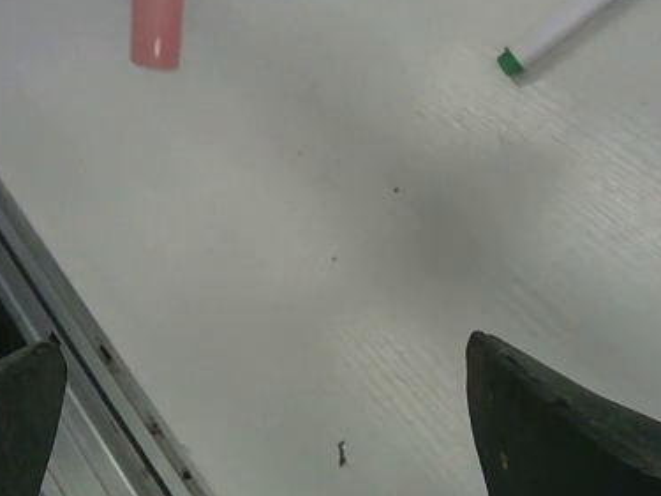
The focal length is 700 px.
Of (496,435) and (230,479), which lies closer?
(496,435)

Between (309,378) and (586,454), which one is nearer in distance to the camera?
(586,454)

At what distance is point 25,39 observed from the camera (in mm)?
484

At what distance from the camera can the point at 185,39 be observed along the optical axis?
1.334 feet

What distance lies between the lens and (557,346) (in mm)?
281

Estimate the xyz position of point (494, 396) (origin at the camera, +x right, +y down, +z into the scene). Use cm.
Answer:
(3.0, 2.7, 12.9)

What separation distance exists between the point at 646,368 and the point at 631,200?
6.4cm

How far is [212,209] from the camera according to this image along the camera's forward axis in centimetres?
37.8

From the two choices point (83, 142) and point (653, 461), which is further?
point (83, 142)

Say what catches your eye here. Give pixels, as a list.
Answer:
- metal rail [74, 366]

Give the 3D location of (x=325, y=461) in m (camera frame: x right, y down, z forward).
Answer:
(-0.003, 0.099, 0.322)

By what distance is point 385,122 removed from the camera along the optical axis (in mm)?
335

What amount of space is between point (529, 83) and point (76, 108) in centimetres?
28.9

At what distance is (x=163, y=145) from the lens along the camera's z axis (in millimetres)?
403

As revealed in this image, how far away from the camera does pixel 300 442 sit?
1.083 ft

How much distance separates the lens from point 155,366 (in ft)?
1.25

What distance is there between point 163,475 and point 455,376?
0.17m

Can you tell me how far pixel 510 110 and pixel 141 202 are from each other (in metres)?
0.21
